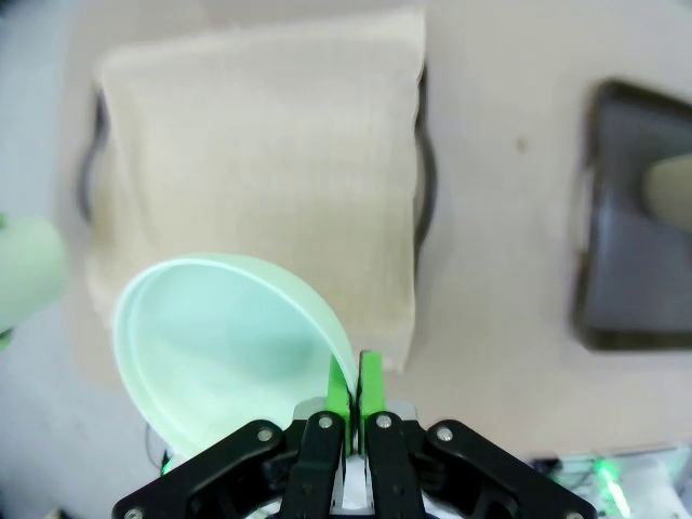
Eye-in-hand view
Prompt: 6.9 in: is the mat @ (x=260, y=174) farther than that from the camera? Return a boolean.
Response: True

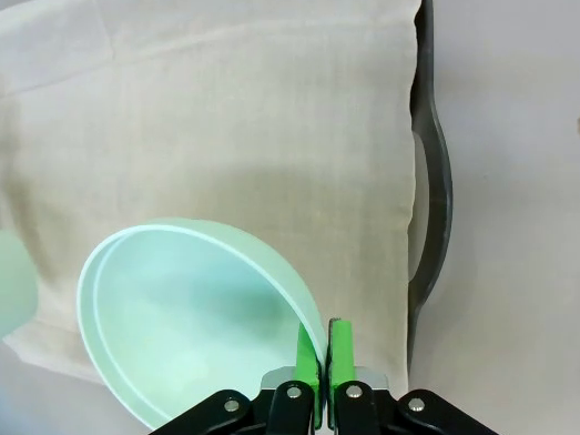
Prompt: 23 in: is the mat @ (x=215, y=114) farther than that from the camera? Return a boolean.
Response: False

